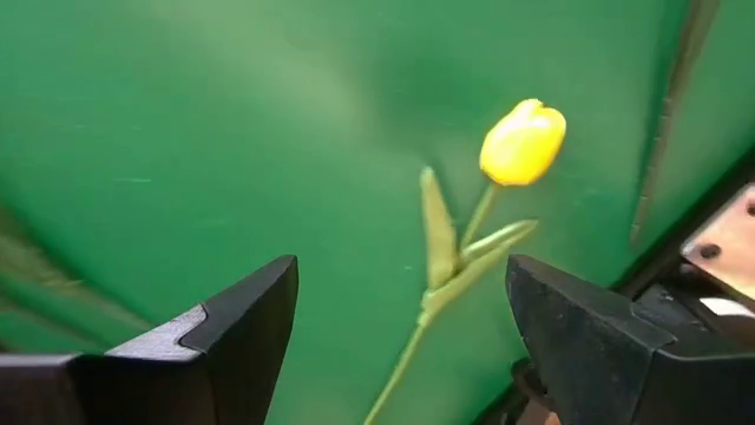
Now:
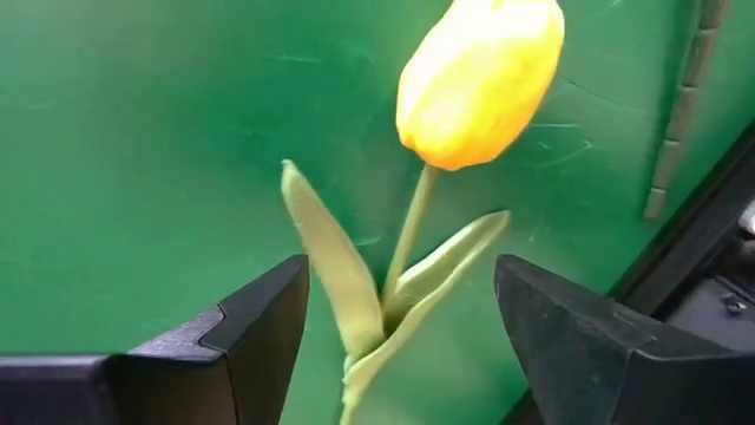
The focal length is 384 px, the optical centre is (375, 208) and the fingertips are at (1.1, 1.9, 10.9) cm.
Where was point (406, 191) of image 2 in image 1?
[480, 196]
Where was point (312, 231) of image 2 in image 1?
[432, 204]
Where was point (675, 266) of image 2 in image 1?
[645, 276]
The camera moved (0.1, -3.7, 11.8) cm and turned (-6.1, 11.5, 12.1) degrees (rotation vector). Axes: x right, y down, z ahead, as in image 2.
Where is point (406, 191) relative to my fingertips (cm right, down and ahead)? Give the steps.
In image 1: (480, 196)
Lens distortion: small
Without the rotation = (480, 196) rotated by (6.1, -11.5, -12.1) degrees = (393, 143)
Shift in y = 143 − 191 = -48 px
Pixels from centre = 143 − 208 = -65 px
Depth = (focal length × move down − pixels from centre × move ahead) ÷ shift = (384 × (-3.7) − (-65) × 11.8) ÷ (-48) = (-1420.8 − (-767)) ÷ (-48) = -653.8 ÷ (-48) = 13.6 cm
Right of the camera = (x − centre x) × depth ÷ focal length = (406 − 375) × 13.6 ÷ 384 = 1.1 cm
Down from the camera = (y − centre y) × depth ÷ focal length = (191 − 208) × 13.6 ÷ 384 = -0.6 cm
From the fingertips = (right, down, depth) − fingertips = (1.1, -0.6, 13.6) − (1.1, 1.9, 10.9) = (0.0, -2.5, 2.7) cm
Between the fingers? no
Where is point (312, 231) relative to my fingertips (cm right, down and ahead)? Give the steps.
In image 1: (432, 204)
Lens distortion: small
Without the rotation = (432, 204) rotated by (6.1, -11.5, -12.1) degrees = (349, 160)
Shift in y = 160 − 231 = -71 px
Pixels from centre = 160 − 208 = -48 px
Depth = (focal length × move down − pixels from centre × move ahead) ÷ shift = (384 × (-3.7) − (-48) × 11.8) ÷ (-71) = (-1420.8 − (-566.4)) ÷ (-71) = -854.4 ÷ (-71) = 12.0 cm
Right of the camera = (x − centre x) × depth ÷ focal length = (312 − 375) × 12.0 ÷ 384 = -2.0 cm
Down from the camera = (y − centre y) × depth ÷ focal length = (231 − 208) × 12.0 ÷ 384 = 0.7 cm
From the fingertips = (right, down, depth) − fingertips = (-2.0, 0.7, 12.0) − (1.1, 1.9, 10.9) = (-3.1, -1.2, 1.1) cm
Between the fingers? maybe
